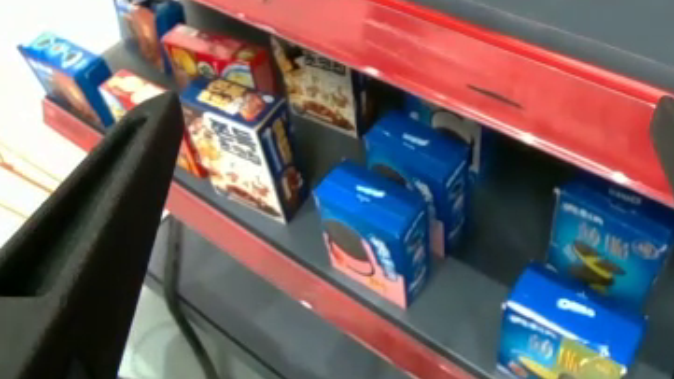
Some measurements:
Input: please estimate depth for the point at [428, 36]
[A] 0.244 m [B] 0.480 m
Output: A
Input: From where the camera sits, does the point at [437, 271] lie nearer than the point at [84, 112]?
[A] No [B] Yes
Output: B
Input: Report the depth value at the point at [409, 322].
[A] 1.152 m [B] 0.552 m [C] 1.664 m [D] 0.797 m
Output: B
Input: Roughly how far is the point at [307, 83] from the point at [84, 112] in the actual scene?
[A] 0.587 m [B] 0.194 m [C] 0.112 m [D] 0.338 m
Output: D
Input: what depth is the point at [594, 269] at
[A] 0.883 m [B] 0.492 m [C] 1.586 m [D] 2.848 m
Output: B
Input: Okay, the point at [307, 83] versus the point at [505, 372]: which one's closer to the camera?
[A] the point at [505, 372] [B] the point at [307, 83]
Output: A
